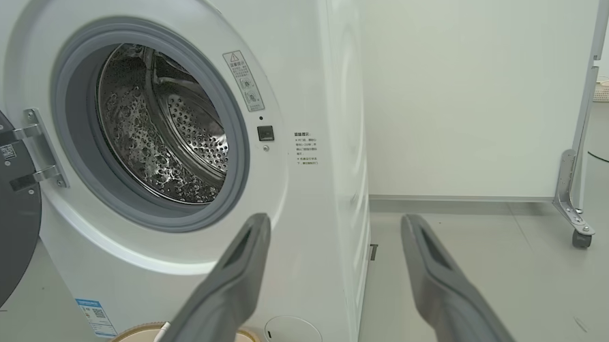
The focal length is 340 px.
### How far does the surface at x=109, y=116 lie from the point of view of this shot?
0.634 m

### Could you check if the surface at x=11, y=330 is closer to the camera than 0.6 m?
nope

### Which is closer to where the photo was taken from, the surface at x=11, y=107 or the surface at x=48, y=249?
the surface at x=11, y=107

